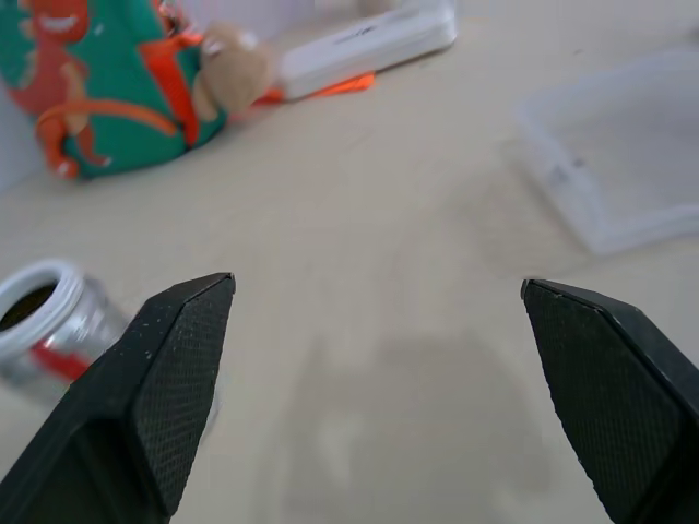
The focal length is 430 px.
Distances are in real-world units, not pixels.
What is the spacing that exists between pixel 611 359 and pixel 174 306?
0.244 feet

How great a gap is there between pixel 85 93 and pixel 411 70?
33.2 centimetres

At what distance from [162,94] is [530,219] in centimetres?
36.7

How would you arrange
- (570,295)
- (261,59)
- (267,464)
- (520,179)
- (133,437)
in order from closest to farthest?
1. (133,437)
2. (570,295)
3. (267,464)
4. (520,179)
5. (261,59)

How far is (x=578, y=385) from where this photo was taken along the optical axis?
0.259 feet

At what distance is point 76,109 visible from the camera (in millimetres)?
428

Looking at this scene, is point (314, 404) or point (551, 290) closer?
point (551, 290)

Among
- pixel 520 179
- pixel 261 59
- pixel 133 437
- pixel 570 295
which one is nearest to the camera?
pixel 133 437

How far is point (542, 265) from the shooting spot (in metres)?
0.228

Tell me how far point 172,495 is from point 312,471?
130 mm

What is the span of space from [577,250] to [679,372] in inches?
7.29

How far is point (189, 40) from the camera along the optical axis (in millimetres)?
414

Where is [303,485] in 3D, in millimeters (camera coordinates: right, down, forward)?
(-20, 94, 182)

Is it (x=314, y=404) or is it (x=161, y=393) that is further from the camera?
(x=314, y=404)

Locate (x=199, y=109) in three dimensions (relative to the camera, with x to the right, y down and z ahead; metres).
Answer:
(-0.156, -0.160, 0.444)

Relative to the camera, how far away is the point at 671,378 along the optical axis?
60 mm

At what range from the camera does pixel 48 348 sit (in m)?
0.164

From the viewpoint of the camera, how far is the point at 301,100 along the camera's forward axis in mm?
489

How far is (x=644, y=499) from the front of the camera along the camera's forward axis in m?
0.063

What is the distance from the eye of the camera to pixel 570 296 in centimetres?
8.3

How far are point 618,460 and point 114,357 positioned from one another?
0.263 feet

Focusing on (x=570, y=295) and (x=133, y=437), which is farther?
(x=570, y=295)

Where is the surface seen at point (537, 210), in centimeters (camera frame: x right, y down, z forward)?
(11.2, -3.2, 25.7)
